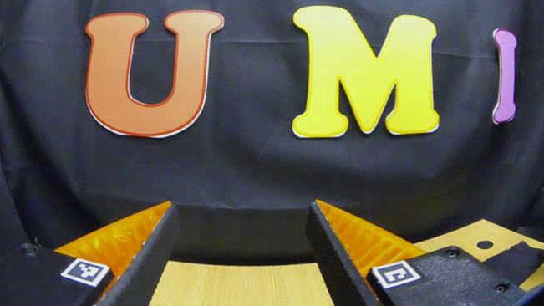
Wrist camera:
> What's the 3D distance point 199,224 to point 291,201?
The vector from point 199,224 to point 291,201 has a length of 19.8 centimeters.
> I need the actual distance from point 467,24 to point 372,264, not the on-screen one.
The segment joining point 467,24 and point 372,264 has a length of 78.6 centimeters.
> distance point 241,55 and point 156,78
Point 241,55 and point 156,78 are 18.0 centimeters apart.
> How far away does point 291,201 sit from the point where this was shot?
The distance from the camera to point 291,201 is 54.2 centimeters.
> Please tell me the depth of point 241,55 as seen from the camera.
Measured from the camera, point 241,55 is 47.9 centimeters away.
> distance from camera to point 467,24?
Measured from the camera, point 467,24 is 51.3 centimeters away.
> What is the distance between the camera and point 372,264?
In camera coordinates, point 372,264 has a depth of 8.6 centimeters.
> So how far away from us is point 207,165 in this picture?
Relative to the camera, point 207,165 sits at a depth of 50.9 centimeters.
